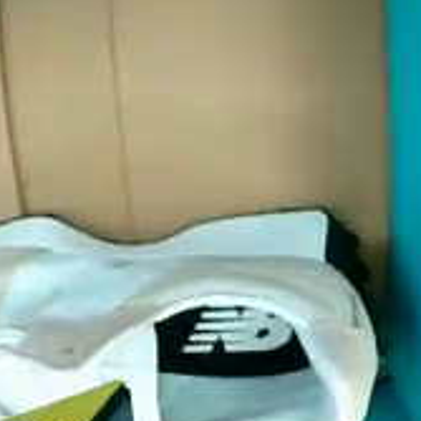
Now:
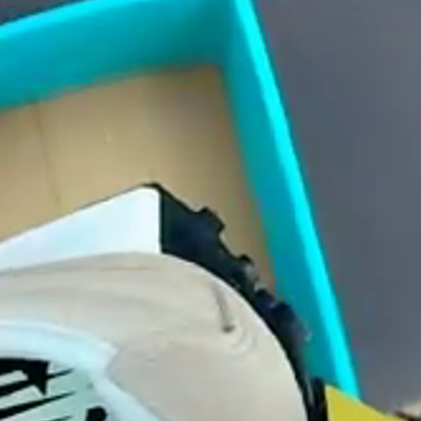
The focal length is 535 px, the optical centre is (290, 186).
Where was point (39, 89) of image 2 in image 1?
out of view
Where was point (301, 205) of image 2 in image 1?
out of view
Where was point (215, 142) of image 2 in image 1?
[357, 29]
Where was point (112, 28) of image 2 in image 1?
out of view
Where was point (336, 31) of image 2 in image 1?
out of view
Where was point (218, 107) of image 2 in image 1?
out of view
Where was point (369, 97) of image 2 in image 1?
out of view
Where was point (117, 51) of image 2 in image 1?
out of view
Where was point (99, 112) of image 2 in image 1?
out of view
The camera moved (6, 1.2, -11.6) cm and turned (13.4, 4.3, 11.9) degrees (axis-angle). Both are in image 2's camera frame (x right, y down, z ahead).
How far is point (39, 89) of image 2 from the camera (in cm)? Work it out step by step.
Match in image 1: out of view, so can't triangulate
Estimated depth ≈ 35.9 cm
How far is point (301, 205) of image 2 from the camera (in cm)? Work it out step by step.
Match in image 1: out of view, so can't triangulate
Estimated depth ≈ 27.5 cm
